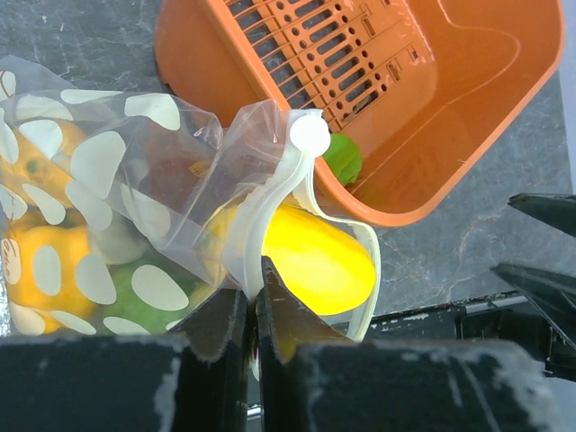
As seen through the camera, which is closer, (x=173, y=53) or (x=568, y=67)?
(x=173, y=53)

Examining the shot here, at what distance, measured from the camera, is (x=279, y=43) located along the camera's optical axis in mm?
418

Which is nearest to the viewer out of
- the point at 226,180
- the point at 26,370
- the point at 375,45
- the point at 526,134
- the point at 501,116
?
the point at 26,370

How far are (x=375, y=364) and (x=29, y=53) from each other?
385 millimetres

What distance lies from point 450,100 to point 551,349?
33.6 cm

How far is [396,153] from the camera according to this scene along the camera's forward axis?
0.456 metres

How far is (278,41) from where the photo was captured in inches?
16.42

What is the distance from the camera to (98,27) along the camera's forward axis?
33.8 cm

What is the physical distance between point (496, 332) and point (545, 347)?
61 mm

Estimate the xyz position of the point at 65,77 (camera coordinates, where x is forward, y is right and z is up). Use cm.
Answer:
(32.0, -19.3, 12.0)

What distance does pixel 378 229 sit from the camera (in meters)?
0.491

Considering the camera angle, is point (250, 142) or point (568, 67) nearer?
point (250, 142)

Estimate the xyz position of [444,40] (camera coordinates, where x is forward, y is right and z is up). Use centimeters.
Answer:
(51.0, 19.7, 22.4)

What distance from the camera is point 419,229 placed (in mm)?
530

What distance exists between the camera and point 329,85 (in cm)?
44.7

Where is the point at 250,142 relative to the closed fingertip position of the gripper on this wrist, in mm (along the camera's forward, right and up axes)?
(16, -2, 50)

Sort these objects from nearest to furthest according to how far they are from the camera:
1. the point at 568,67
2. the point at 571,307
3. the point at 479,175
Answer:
the point at 571,307
the point at 479,175
the point at 568,67

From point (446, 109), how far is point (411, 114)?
42mm

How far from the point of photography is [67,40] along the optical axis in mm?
323

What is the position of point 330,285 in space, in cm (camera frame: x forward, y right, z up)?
(19.6, 2.1, -3.5)

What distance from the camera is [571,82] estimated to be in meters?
0.776

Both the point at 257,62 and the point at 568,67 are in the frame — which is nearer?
the point at 257,62

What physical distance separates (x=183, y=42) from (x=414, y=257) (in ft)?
1.260

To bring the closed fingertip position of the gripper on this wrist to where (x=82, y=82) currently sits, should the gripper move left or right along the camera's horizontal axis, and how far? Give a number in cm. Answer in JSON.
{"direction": "left", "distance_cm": 16.7}

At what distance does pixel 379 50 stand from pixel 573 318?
0.363 meters

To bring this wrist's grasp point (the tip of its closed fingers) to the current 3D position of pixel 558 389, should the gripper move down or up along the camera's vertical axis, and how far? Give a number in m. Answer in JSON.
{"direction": "down", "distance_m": 0.264}

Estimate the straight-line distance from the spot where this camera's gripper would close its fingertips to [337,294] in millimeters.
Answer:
65
